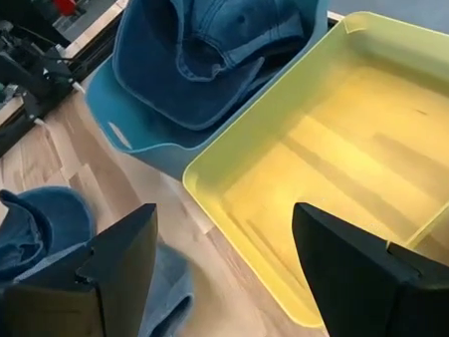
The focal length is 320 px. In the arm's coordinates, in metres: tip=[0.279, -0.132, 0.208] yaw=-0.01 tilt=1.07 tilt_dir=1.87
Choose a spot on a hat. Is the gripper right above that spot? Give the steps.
Hat: pixel (204, 28)
Where the gripper would land: (339, 320)
Error right in the image ≈ -0.060 m
Error up in the image ≈ 0.302 m
Image right, in the arm's axes = (cos(yaw), sin(yaw)) = (cos(-0.01), sin(-0.01)) = (1.000, -0.010)
Image up, in the arm's axes = (-sin(yaw), cos(yaw)) = (0.010, 1.000)
Move = error right × image right + error up × image up = -0.060 × (1.000, -0.010) + 0.302 × (0.010, 1.000) = (-0.057, 0.303) m
Goal = tip + move = (0.279, -0.132) + (-0.057, 0.303) = (0.222, 0.171) m
Distance to move = √((-0.057)² + 0.303²) = 0.308 m
Lined up (within 0.02 m)? 0.308 ≥ 0.02, so no
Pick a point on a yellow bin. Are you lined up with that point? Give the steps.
Yellow bin: pixel (371, 139)
Where the gripper would land: (339, 320)
Error right in the image ≈ 0.070 m
Error up in the image ≈ 0.159 m
Image right, in the arm's axes = (cos(yaw), sin(yaw)) = (cos(-0.01), sin(-0.01)) = (1.000, -0.010)
Image up, in the arm's axes = (-sin(yaw), cos(yaw)) = (0.010, 1.000)
Move = error right × image right + error up × image up = 0.070 × (1.000, -0.010) + 0.159 × (0.010, 1.000) = (0.072, 0.158) m
Goal = tip + move = (0.279, -0.132) + (0.072, 0.158) = (0.351, 0.026) m
Distance to move = √(0.072² + 0.158²) = 0.174 m
Lined up (within 0.02 m)? 0.174 ≥ 0.02, so no
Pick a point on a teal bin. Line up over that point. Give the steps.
Teal bin: pixel (144, 135)
Where the gripper would land: (339, 320)
Error right in the image ≈ -0.191 m
Error up in the image ≈ 0.243 m
Image right, in the arm's axes = (cos(yaw), sin(yaw)) = (cos(-0.01), sin(-0.01)) = (1.000, -0.010)
Image up, in the arm's axes = (-sin(yaw), cos(yaw)) = (0.010, 1.000)
Move = error right × image right + error up × image up = -0.191 × (1.000, -0.010) + 0.243 × (0.010, 1.000) = (-0.189, 0.245) m
Goal = tip + move = (0.279, -0.132) + (-0.189, 0.245) = (0.090, 0.113) m
Distance to move = √((-0.189)² + 0.245²) = 0.309 m
Already lined up (within 0.02 m)? 0.309 ≥ 0.02, so no
